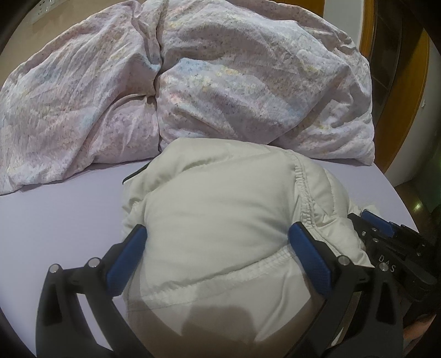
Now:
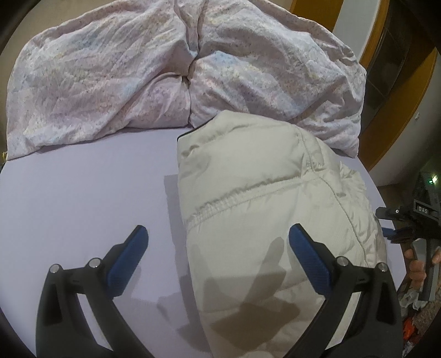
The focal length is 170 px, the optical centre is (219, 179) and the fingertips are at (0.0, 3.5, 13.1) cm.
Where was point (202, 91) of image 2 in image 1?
[167, 111]
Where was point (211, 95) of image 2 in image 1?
[179, 114]
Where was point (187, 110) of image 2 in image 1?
[154, 137]
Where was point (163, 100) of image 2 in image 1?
[124, 129]
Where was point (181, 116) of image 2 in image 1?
[148, 146]
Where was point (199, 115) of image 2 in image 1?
[169, 141]
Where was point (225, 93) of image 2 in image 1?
[196, 109]
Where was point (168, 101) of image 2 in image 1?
[130, 129]
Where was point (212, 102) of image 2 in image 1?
[180, 123]
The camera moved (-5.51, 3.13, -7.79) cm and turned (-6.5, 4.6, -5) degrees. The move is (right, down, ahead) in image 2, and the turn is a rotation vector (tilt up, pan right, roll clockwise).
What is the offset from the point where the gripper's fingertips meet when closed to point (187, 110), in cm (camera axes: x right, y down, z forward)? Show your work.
In image 1: (154, 137)
Lens distortion: small
Without the rotation = (154, 137) rotated by (6.5, -4.6, 5) degrees = (140, 107)
Parallax in x = 140 - 187 = -47 px
Pixels from centre = 140 - 219 = -79 px
Depth = (focal length * move right - pixels from centre * move ahead) / parallax = (170 * (-5.51) - (-79) * (-7.79)) / (-47) = (-936.7 - 615.41) / (-47) = -1552.11 / (-47) = 33.0 cm
Right of the camera: about -6.9 cm
Down from the camera: about -14.4 cm
Offset = (right, down, depth) - fingertips = (-6.9, -14.4, 33.0) - (0.0, 3.5, 13.1) = (-6.9, -17.9, 19.9) cm
Between the fingers? no
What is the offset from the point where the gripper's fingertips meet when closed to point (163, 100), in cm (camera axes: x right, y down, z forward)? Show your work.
In image 1: (124, 129)
Lens distortion: too large to triangulate
Estimated depth: about 28.9 cm
Right of the camera: about -10.8 cm
Down from the camera: about -15.2 cm
Offset = (right, down, depth) - fingertips = (-10.8, -15.2, 28.9) - (0.0, 3.5, 13.1) = (-10.8, -18.7, 15.8) cm
Between the fingers? no
